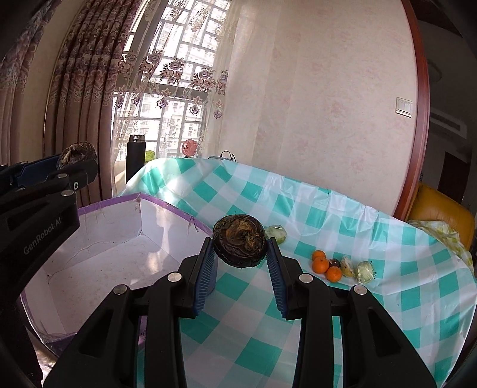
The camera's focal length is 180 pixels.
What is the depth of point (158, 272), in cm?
32.8
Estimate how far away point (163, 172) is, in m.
0.440
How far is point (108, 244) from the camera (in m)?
0.339
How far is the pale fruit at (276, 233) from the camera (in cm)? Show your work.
Real size ≈ 6.5 cm
Edge pixels: (266, 227), (285, 239)
Size in the image = √((285 − 266)² + (239 − 227)²) = 22 px
Distance = focal length × real size / size in the image = 180 × 6.5 / 22 = 53.2 cm
